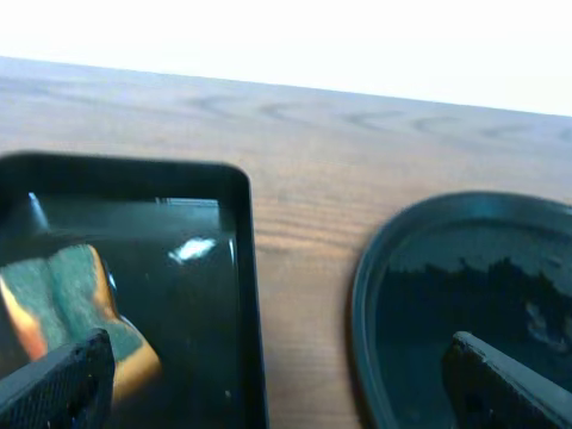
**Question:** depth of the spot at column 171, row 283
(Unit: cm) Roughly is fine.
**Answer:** Approx. 26 centimetres.

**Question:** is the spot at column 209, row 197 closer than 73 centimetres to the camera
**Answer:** Yes.

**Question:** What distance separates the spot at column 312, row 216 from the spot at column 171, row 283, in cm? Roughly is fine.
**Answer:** Approx. 14 centimetres.

